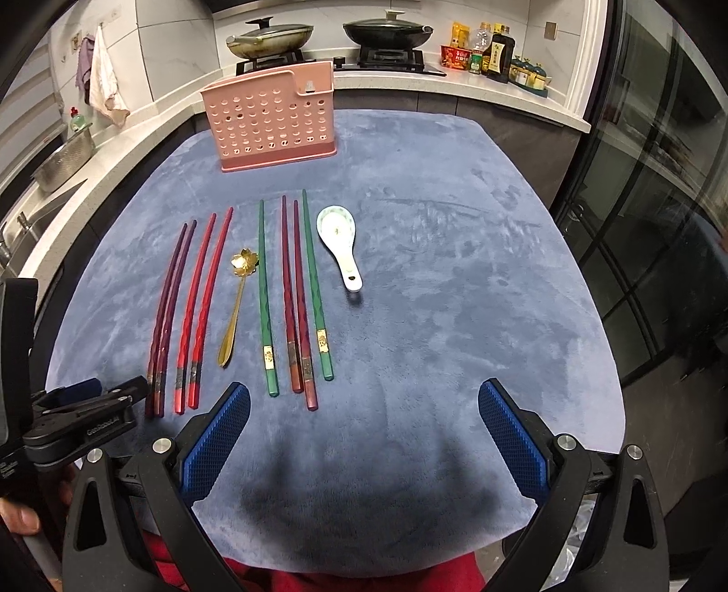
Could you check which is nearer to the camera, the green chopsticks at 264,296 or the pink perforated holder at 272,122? the green chopsticks
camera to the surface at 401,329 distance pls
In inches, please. 8.8in
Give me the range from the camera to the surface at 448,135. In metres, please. 0.441m
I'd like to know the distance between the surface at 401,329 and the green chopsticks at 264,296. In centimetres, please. 12.2cm
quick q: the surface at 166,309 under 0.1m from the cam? no
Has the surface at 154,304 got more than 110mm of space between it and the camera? yes
